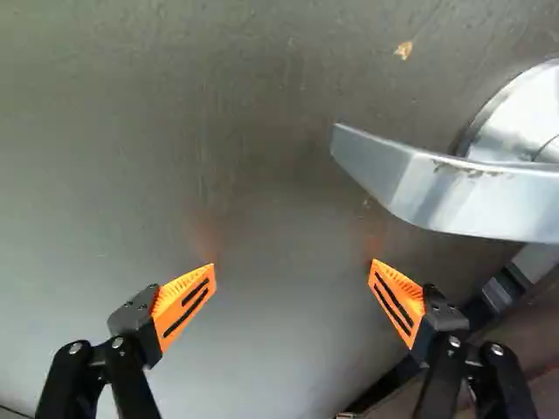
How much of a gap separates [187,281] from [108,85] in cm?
11.6

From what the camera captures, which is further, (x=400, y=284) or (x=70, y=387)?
(x=400, y=284)

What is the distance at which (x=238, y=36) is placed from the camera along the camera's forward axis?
0.089 metres

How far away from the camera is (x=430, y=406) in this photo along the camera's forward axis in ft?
0.256

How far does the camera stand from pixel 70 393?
0.258 feet

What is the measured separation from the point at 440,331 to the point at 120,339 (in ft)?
0.528

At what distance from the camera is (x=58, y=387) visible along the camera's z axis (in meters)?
0.081

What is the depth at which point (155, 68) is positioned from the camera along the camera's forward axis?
0.091m

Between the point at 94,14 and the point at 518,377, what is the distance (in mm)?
231

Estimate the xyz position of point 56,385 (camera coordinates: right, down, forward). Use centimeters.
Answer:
(-9.6, 7.0, 8.1)

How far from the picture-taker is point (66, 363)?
0.090 metres

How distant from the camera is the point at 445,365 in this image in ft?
0.304

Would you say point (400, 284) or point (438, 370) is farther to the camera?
point (400, 284)

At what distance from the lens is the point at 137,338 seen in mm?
103

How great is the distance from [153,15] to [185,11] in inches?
0.50

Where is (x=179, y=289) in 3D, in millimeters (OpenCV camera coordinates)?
(-69, 46, 133)

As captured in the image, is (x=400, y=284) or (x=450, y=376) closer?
(x=450, y=376)

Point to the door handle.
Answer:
(454,192)
